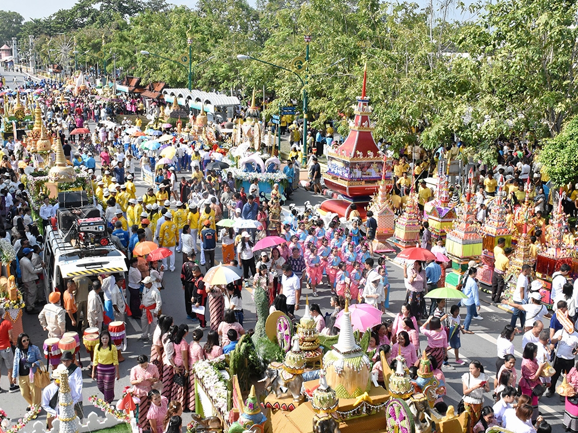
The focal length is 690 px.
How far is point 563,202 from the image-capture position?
65.8ft

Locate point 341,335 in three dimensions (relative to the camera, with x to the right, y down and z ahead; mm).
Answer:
(555, 1259, 7269)

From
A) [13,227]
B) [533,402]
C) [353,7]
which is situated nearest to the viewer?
[533,402]

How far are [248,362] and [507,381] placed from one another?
3.15 meters

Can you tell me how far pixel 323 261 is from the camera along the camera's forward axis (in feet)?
47.1

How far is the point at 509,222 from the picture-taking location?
15.9 meters

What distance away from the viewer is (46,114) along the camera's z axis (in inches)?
1749

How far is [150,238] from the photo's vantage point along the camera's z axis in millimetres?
16962

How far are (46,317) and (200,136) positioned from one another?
21.3 meters

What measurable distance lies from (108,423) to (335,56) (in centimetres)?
2348

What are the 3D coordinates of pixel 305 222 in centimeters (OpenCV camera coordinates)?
(38, 13, 1583)

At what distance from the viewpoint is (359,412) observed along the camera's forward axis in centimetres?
717

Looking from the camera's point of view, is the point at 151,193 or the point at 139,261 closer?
the point at 139,261

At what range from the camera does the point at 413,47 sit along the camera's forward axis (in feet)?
83.2

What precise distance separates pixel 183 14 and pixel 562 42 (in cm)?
3890

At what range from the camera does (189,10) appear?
56.0 metres

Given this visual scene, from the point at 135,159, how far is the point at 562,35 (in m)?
18.0

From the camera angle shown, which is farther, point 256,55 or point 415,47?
point 256,55

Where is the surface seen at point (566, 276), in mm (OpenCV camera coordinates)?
(5279, 1141, 13186)

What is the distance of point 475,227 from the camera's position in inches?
599

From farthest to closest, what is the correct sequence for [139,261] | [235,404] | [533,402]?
[139,261]
[533,402]
[235,404]

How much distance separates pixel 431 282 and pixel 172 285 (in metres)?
5.75

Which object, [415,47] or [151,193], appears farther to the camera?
[415,47]
